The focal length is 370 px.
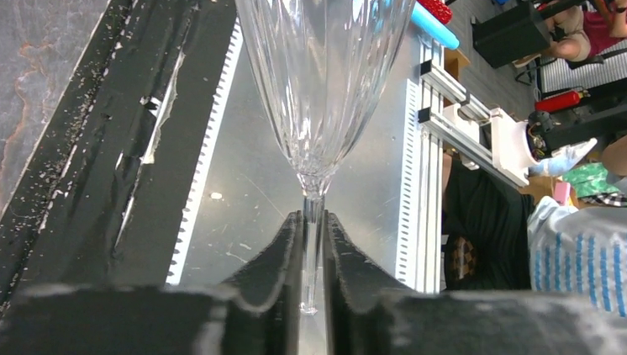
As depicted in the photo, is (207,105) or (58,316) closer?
(58,316)

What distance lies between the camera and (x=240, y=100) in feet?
1.484

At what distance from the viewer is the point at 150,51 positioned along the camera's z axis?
1.287ft

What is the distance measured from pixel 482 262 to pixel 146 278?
899 millimetres

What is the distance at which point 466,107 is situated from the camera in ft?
2.659

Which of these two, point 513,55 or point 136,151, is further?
point 513,55

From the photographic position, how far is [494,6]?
3406 millimetres

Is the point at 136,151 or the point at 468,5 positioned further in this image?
the point at 468,5

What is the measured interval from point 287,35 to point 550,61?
4.590m

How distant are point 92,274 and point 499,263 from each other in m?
0.941

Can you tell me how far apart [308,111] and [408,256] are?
557 millimetres

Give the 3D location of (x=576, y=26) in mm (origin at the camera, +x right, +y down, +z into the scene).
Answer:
(2208, -1264, 2968)

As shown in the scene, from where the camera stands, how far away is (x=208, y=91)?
0.427m

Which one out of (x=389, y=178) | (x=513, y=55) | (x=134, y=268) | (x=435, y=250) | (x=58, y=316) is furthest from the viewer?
(x=513, y=55)

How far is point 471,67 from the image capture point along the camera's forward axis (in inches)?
110.54

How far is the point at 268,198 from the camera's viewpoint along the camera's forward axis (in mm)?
453

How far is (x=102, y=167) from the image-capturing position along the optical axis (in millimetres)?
344

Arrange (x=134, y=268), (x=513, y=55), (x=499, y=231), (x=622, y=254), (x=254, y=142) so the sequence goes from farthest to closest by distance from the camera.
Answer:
(x=513, y=55), (x=499, y=231), (x=622, y=254), (x=254, y=142), (x=134, y=268)

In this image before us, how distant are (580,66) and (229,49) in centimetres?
418.5

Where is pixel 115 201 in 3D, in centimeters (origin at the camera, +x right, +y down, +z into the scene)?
(-18.7, 2.3, 34.5)

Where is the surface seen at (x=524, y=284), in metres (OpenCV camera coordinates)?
(0.526, 0.267, 0.897)

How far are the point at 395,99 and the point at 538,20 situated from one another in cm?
284.7

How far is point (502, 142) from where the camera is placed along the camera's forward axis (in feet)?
2.718
